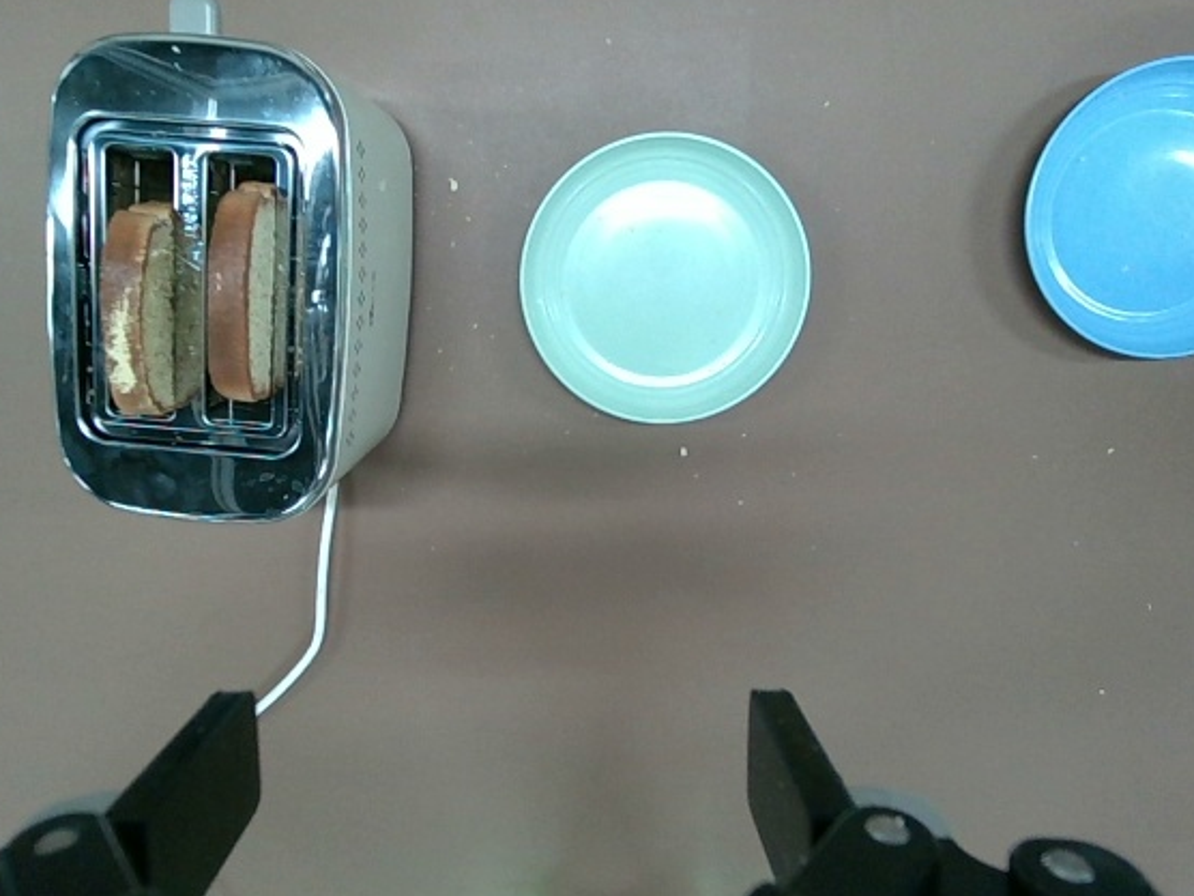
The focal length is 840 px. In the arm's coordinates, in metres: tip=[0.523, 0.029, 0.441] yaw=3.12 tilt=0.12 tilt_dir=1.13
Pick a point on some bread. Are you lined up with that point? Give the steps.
Bread: at (248, 243)
Spot straight below the gripper: (574, 360)
Offset right in the picture ≈ -0.140 m
Offset up in the picture ≈ 0.089 m
Picture right, in the arm's axes = (cos(yaw), sin(yaw)) = (cos(3.12), sin(3.12)) = (-1.000, 0.022)
Picture up, in the arm's axes = (-sin(yaw), cos(yaw)) = (-0.022, -1.000)
Move = offset right · picture right + offset up · picture up = -0.140 · (-1.000, 0.022) + 0.089 · (-0.022, -1.000) = (0.138, -0.092) m
Goal = tip + move = (0.523, 0.029) + (0.138, -0.092) = (0.661, -0.063) m
Distance to move = √(0.138² + (-0.092)²) = 0.166 m
Lined up (within 0.02 m)? 0.166 ≥ 0.02, so no
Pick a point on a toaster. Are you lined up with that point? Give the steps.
Toaster: at (172, 117)
Spot straight below the gripper: (574, 360)
Offset right in the picture ≈ -0.189 m
Offset up in the picture ≈ 0.151 m
Picture right, in the arm's axes = (cos(yaw), sin(yaw)) = (cos(3.12), sin(3.12)) = (-1.000, 0.022)
Picture up, in the arm's axes = (-sin(yaw), cos(yaw)) = (-0.022, -1.000)
Move = offset right · picture right + offset up · picture up = -0.189 · (-1.000, 0.022) + 0.151 · (-0.022, -1.000) = (0.186, -0.155) m
Goal = tip + move = (0.523, 0.029) + (0.186, -0.155) = (0.709, -0.126) m
Distance to move = √(0.186² + (-0.155)²) = 0.242 m
Lined up (within 0.02 m)? 0.242 ≥ 0.02, so no
